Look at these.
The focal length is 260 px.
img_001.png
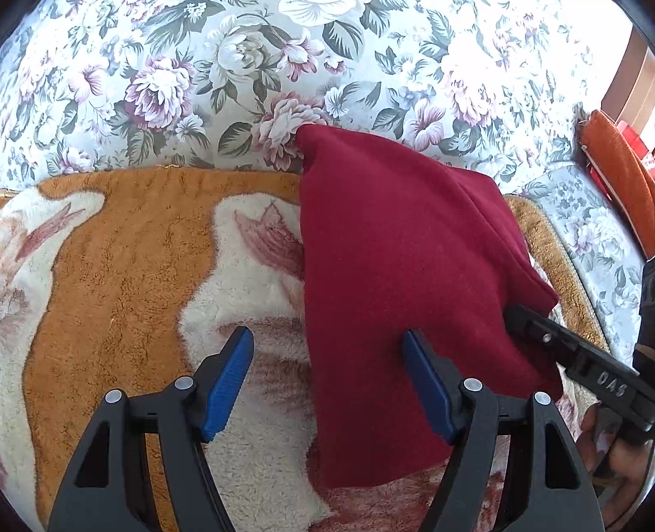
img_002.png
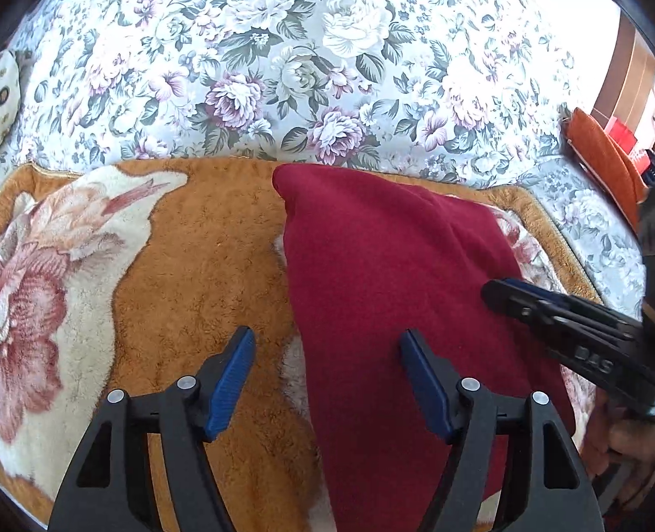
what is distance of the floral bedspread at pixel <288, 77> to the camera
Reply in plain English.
Close to 284 millimetres.
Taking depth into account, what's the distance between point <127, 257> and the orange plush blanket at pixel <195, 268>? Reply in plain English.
Close to 73 millimetres.
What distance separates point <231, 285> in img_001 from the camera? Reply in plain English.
I'd estimate 168 millimetres.
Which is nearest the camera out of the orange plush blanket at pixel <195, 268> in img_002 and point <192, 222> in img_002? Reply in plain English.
The orange plush blanket at pixel <195, 268> in img_002 is closer.
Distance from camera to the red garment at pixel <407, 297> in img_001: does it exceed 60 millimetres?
yes
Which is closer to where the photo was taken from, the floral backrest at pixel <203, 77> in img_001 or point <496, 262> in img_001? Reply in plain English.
Point <496, 262> in img_001 is nearer the lens.
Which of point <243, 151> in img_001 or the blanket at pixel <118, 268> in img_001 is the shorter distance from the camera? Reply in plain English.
Going with the blanket at pixel <118, 268> in img_001.
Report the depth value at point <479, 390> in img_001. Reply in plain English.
I'd say 67 millimetres.
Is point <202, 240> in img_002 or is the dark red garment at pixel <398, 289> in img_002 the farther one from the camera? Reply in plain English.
Point <202, 240> in img_002 is the farther one.
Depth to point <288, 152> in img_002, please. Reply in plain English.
346 millimetres or so.
